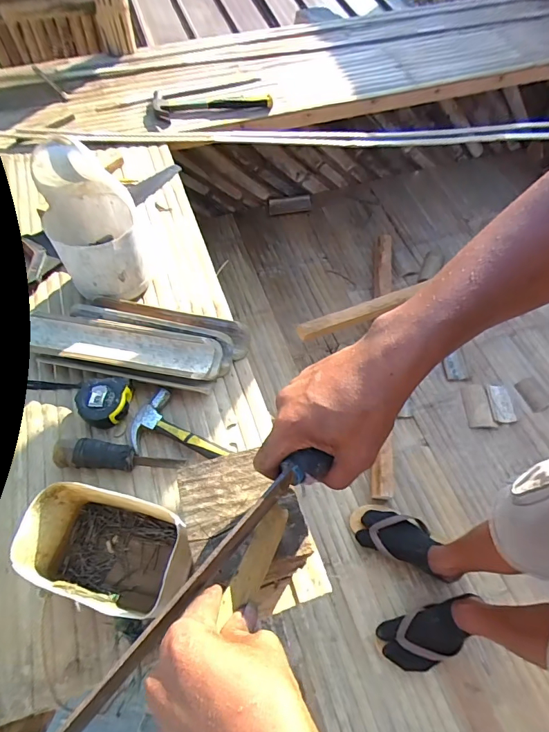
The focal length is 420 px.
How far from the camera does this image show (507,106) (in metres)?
1.589

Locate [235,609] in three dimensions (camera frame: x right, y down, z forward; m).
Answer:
(-0.027, 0.167, 0.287)

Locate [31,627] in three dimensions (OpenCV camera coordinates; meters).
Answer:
(-0.314, 0.338, 0.539)

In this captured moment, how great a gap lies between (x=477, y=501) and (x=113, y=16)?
1696 mm

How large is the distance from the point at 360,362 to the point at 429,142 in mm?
1111

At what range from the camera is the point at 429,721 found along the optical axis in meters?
0.846

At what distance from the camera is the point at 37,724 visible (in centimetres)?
56.7

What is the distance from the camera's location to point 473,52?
1.320 meters

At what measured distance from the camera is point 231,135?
3.653 ft

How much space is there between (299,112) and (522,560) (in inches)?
47.04

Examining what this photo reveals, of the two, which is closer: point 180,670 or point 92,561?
point 180,670

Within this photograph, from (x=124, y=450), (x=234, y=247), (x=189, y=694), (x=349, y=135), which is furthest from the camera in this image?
(x=234, y=247)

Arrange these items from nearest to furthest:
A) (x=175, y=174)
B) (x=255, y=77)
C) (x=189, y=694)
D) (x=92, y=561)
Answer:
(x=189, y=694)
(x=92, y=561)
(x=175, y=174)
(x=255, y=77)

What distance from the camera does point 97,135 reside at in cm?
109.7

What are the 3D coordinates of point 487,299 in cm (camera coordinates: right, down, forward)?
(13.5, -4.2, 26.4)

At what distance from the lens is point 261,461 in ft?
1.007

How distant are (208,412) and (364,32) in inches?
58.03

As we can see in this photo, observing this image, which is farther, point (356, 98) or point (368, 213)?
point (368, 213)

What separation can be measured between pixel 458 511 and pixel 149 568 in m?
0.821

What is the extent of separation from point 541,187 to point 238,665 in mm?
325

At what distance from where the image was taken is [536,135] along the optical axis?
45.39 inches

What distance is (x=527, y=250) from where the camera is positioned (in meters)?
0.254

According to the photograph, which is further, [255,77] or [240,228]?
[240,228]
